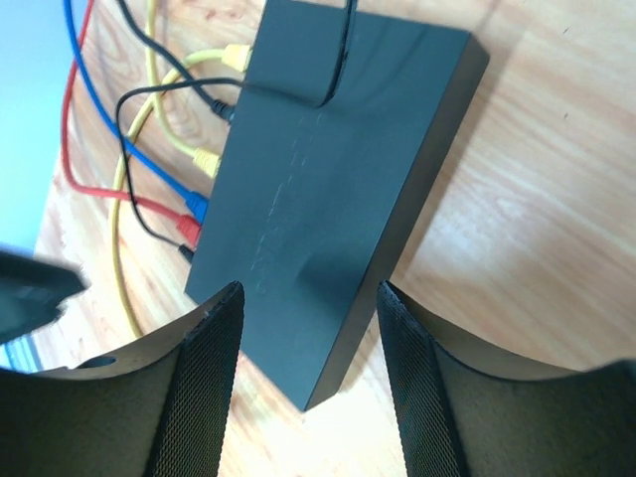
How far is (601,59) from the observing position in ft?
0.39

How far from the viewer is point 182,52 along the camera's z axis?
0.26 metres

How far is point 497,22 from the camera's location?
13.6 centimetres

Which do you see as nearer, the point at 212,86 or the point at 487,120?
the point at 487,120

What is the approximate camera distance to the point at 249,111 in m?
0.18

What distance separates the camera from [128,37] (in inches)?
12.17

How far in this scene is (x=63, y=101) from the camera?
1.296ft

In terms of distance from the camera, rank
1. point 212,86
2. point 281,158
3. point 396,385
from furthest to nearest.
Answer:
point 212,86 → point 281,158 → point 396,385

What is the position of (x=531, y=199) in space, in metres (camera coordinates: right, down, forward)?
(0.075, -0.013, 0.131)

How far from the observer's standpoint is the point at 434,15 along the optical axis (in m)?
0.15

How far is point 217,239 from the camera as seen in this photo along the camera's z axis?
199 mm

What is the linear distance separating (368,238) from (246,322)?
0.262 feet

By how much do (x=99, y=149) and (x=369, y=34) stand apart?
11.60 inches

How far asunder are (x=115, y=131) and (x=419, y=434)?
0.32 metres

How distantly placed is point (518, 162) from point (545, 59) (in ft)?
0.11

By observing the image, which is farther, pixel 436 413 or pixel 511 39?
pixel 511 39

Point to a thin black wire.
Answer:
(344,49)

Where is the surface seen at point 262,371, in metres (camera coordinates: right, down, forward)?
(-0.024, 0.063, 0.180)
